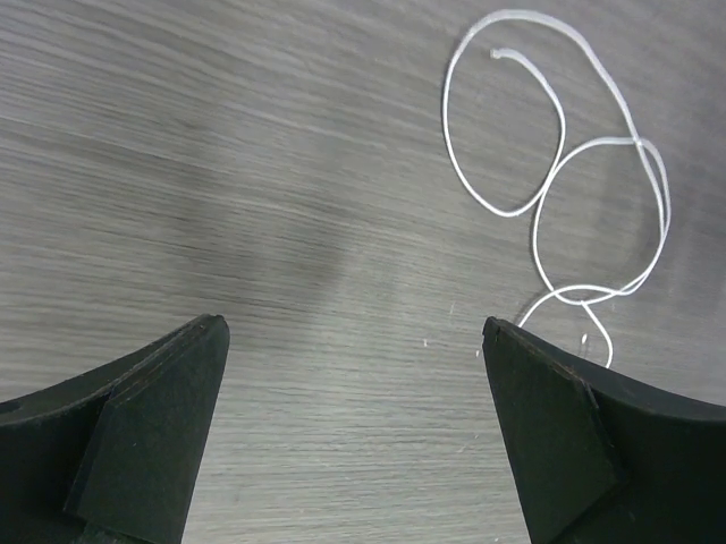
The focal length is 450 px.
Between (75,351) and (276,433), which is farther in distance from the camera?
(276,433)

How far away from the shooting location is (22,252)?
157 mm

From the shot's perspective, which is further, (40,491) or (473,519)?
(473,519)

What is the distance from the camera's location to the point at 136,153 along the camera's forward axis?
166 mm

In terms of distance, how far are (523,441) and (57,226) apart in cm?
17.0

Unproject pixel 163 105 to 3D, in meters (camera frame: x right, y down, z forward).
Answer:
(-0.076, -0.064, 0.167)

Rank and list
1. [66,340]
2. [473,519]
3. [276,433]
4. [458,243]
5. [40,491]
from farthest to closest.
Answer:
[473,519] > [458,243] > [276,433] > [66,340] > [40,491]

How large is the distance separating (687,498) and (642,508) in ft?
0.03

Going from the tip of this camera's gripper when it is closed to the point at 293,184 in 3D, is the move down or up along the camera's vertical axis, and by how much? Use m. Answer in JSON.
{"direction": "up", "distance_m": 0.057}

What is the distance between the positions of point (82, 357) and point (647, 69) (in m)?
0.33

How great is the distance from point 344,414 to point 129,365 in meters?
0.14

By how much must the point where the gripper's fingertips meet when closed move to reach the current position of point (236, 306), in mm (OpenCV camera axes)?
(-51, -5, 40)

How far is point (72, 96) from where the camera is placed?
0.16 m

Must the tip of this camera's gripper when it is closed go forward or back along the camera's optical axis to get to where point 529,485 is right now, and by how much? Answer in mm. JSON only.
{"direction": "back", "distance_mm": 39}

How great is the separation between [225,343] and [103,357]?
2.38 inches

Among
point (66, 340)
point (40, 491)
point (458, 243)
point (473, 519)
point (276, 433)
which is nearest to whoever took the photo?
point (40, 491)

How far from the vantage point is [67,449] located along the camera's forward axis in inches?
2.67

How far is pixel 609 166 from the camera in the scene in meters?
0.26

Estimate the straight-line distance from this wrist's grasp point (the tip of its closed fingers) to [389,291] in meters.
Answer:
0.07

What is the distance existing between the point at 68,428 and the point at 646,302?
32.1 centimetres

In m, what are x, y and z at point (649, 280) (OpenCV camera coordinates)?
(0.187, 0.004, 0.289)

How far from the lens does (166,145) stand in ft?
0.56

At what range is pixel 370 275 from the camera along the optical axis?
21.1 cm

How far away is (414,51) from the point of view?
0.667 ft

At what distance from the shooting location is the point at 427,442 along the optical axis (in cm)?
23.8

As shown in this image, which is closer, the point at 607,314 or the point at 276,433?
the point at 276,433

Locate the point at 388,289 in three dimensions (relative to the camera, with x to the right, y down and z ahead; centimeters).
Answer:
(1.2, 0.7, 21.6)
